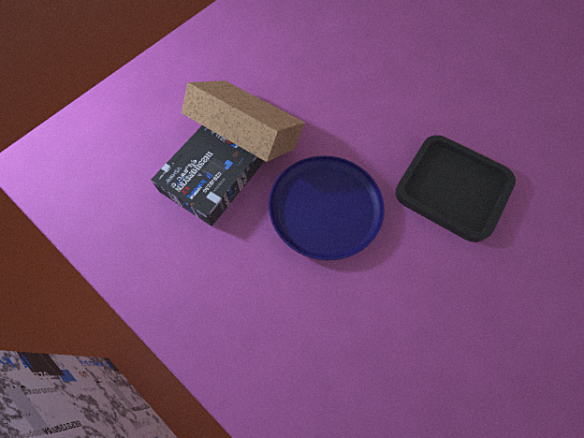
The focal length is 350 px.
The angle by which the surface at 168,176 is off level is 0°.
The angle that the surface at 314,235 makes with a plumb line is 90°.
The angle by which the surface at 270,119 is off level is 38°.
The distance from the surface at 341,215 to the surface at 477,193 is 0.167 metres.
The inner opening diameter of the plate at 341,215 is 0.128 metres.
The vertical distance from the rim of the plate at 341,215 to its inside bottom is 0.010 metres.
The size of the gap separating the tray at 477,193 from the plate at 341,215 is 0.022 metres.
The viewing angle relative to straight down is 23°.
